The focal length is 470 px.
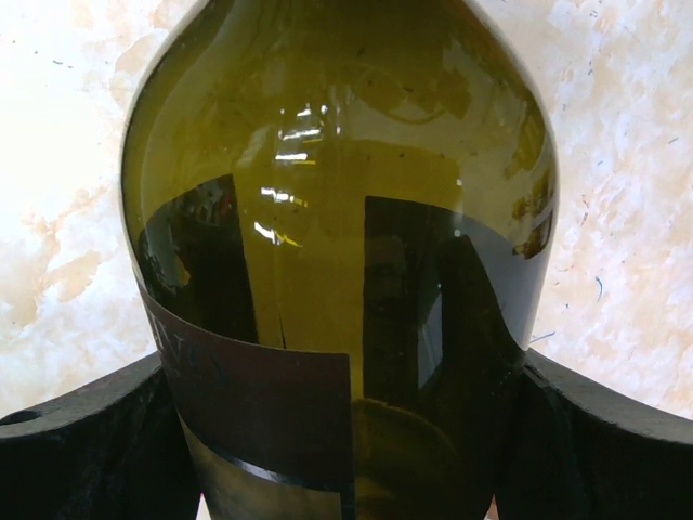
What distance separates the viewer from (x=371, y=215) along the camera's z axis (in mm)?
63

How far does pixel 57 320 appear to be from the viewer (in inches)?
8.95

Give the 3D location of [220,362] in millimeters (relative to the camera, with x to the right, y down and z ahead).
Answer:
(-19, 15, 70)

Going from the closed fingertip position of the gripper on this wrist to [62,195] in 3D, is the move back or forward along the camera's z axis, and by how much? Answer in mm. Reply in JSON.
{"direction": "forward", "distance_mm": 56}

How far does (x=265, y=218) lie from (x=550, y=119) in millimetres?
237

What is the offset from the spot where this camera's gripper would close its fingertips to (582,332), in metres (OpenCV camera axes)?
(0.171, 0.031, 0.187)

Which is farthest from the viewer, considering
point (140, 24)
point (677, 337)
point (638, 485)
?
point (677, 337)

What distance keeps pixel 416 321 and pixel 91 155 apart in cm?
18.6

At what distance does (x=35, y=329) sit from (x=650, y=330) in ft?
1.350

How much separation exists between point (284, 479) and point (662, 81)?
0.305 m

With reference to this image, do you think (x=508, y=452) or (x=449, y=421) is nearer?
(x=449, y=421)

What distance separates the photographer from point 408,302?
67 millimetres

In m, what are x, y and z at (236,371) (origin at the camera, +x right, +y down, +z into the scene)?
(-0.016, 0.016, 0.070)

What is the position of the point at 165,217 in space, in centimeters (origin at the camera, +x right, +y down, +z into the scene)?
(-2.6, -0.6, 6.9)

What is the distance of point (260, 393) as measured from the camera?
6.9 centimetres

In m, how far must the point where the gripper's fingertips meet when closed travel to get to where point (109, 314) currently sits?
0.145

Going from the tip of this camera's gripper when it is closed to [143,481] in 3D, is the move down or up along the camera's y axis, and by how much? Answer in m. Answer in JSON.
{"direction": "down", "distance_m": 0.020}

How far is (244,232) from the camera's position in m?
0.065

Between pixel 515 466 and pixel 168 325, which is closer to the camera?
pixel 168 325

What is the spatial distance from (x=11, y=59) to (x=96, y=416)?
17.0 centimetres

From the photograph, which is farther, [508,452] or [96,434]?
[508,452]

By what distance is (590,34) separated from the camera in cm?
23.9

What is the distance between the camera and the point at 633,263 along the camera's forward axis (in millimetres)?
321

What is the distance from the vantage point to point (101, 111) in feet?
0.643

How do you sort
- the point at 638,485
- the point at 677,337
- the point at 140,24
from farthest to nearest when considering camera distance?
1. the point at 677,337
2. the point at 140,24
3. the point at 638,485

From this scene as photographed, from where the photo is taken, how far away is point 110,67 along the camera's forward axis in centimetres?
19.1

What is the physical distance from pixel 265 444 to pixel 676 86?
31.5 centimetres
